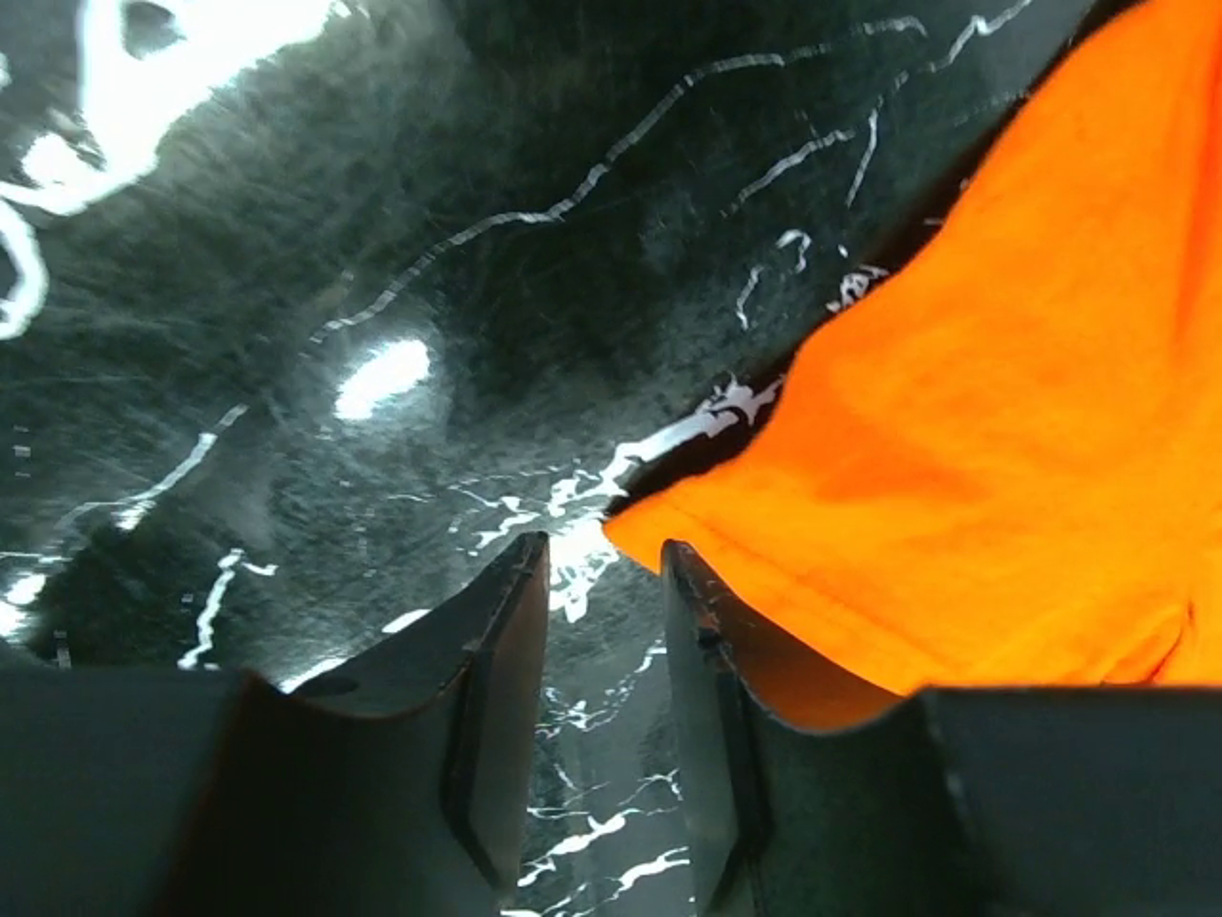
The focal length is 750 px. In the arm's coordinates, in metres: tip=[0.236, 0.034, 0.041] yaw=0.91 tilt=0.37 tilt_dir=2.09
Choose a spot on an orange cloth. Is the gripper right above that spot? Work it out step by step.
Orange cloth: pixel (974, 497)
Where the gripper would land: (586, 478)
Gap right in the picture ≈ 0.099 m
Gap up in the picture ≈ -0.009 m
Picture right, in the arm's axes = (cos(yaw), sin(yaw)) = (cos(0.91), sin(0.91)) = (0.614, 0.790)
Picture up, in the arm's axes = (-sin(yaw), cos(yaw)) = (-0.790, 0.614)
Move = gap right * picture right + gap up * picture up = 0.099 * (0.614, 0.790) + (-0.009) * (-0.790, 0.614) = (0.068, 0.073) m
New position = tip + move = (0.236, 0.034) + (0.068, 0.073) = (0.304, 0.107) m
Length of the move = sqrt(0.068^2 + 0.073^2) = 0.100 m
Lined up (within 0.02 m)? 0.100 >= 0.02, so no
